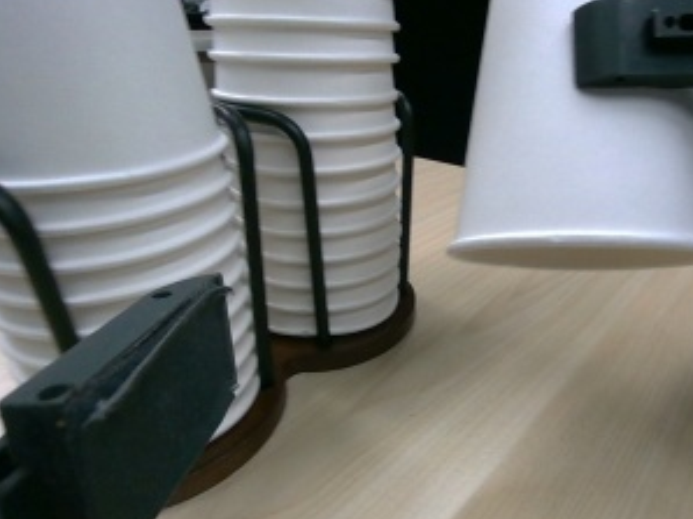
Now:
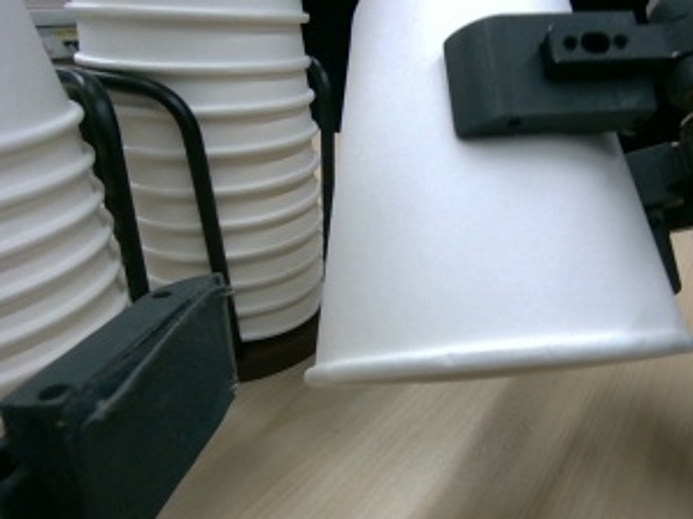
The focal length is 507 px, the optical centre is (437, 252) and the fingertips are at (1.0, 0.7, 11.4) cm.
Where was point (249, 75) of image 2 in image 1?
[351, 107]
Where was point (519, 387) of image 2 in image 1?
[585, 370]
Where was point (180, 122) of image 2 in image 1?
[296, 143]
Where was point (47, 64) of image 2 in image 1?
[206, 99]
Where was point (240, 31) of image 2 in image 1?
[346, 70]
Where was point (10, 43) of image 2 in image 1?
[180, 82]
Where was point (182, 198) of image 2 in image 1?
[293, 209]
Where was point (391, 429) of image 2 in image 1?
[462, 415]
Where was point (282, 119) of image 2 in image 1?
[374, 144]
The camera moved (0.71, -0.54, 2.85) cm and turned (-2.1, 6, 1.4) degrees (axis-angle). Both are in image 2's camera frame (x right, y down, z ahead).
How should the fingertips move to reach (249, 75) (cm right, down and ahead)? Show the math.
Match in image 1: (351, 107)
Lens distortion: small
Corrected for the turn = (351, 107) rotated by (2.1, -6, -1.4) degrees = (290, 86)
Shift in x = 290 - 249 = 41 px
Pixels from centre = 290 - 437 = -147 px
Depth = (focal length * move right - pixels from centre * move ahead) / shift = (507 * 0.71 - (-147) * 2.85) / 41 = (359.97 - (-418.95)) / 41 = 778.92 / 41 = 19.0 cm
Right of the camera = (x - centre x) * depth / focal length = (249 - 437) * 19.0 / 507 = -7.0 cm
Down from the camera = (y - centre y) * depth / focal length = (75 - 252) * 19.0 / 507 = -6.6 cm
Offset = (right, down, depth) - fingertips = (-7.0, -6.6, 19.0) - (1.0, 0.7, 11.4) = (-8.0, -7.3, 7.6) cm
Would the fingertips close on that exact spot? no
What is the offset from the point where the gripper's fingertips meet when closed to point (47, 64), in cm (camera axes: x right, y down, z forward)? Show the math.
Match in image 1: (206, 99)
Lens distortion: small
Corrected for the turn = (206, 99) rotated by (2.1, -6, -1.4) degrees = (131, 76)
Shift in x = 131 - 47 = 84 px
Pixels from centre = 131 - 437 = -306 px
Depth = (focal length * move right - pixels from centre * move ahead) / shift = (507 * 0.71 - (-306) * 2.85) / 84 = (359.97 - (-872.1)) / 84 = 1232.07 / 84 = 14.7 cm
Right of the camera ≈ -11.5 cm
Down from the camera ≈ -5.5 cm
Offset = (right, down, depth) - fingertips = (-11.5, -5.5, 14.7) - (1.0, 0.7, 11.4) = (-12.5, -6.2, 3.3) cm
Would the fingertips close on that exact spot? no
